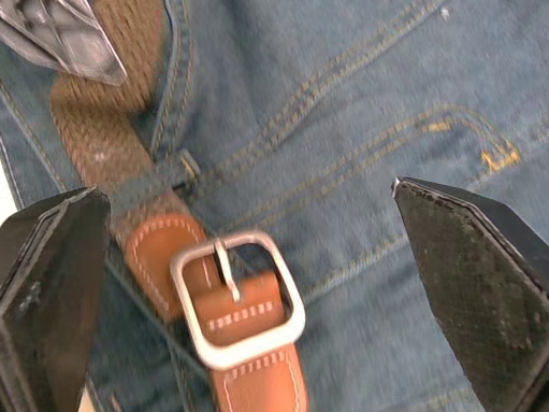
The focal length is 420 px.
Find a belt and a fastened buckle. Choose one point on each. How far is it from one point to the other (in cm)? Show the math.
Belt: pixel (245, 331), depth ≈ 14.7 cm
Fastened buckle: pixel (218, 357), depth ≈ 14.0 cm
Difference in the image plane ≈ 1.1 cm
Depth difference = 14.7 − 14.0 = 0.7 cm
Distance = √(difference in the image plane² + depth difference²) = √(1.1² + 0.7²) = 1.3 cm
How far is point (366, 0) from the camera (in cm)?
23.0
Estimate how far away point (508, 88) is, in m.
0.208
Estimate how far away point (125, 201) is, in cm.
17.4
